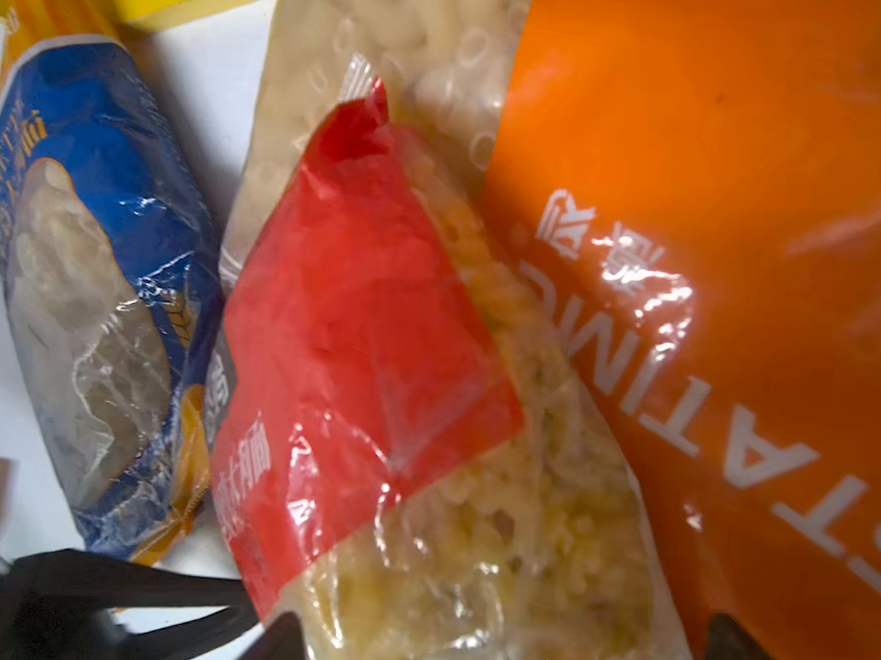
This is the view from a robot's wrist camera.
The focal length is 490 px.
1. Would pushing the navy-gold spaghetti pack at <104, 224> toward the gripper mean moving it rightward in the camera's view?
yes
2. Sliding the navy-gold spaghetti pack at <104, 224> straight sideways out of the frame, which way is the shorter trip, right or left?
left
